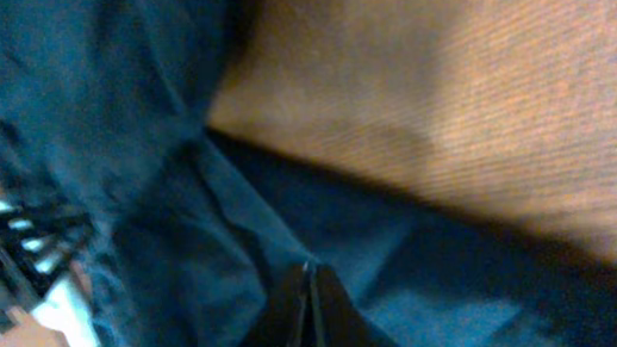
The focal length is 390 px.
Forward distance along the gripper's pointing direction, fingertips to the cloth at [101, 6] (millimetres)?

156 mm ahead.

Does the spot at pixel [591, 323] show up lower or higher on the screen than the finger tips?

The spot at pixel [591, 323] is lower in the picture.

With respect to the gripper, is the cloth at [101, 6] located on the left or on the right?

It's left for the cloth at [101, 6].

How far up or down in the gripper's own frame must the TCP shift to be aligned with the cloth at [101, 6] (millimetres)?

Move the gripper 50 mm up.

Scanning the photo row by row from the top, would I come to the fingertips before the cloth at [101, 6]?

No.

